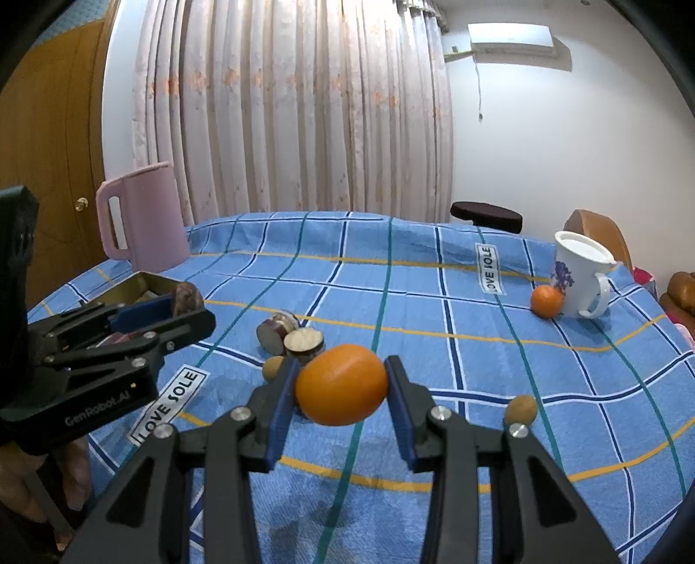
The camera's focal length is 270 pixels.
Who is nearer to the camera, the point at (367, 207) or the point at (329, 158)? The point at (329, 158)
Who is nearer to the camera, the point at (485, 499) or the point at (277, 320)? The point at (485, 499)
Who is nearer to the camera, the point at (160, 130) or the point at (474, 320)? The point at (474, 320)
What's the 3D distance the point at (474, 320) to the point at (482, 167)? Around 97.0 inches
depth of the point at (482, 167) Around 79.6 inches
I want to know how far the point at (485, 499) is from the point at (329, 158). Around 60.9 inches
